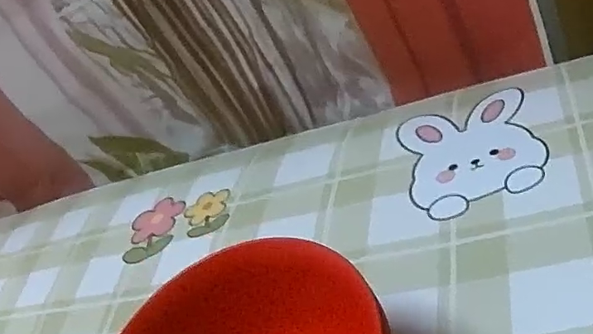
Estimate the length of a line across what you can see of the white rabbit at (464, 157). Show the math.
Actual size ≈ 6.6 cm
Opposite edges: (412, 174), (535, 136)
Size in the image = √((535 - 412)² + (174 - 136)²) = 129 px
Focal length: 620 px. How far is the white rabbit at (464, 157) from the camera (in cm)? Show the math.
Depth = focal length · actual size / size in the image = 620 · 6.6 / 129 = 31.7 cm
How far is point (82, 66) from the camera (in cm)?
41.7
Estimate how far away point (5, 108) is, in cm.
44.7
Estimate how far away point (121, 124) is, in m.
0.465
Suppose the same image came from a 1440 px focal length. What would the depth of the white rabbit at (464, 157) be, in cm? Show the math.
Depth = focal length · actual size / size in the image = 1440 · 6.6 / 129 = 73.7 cm
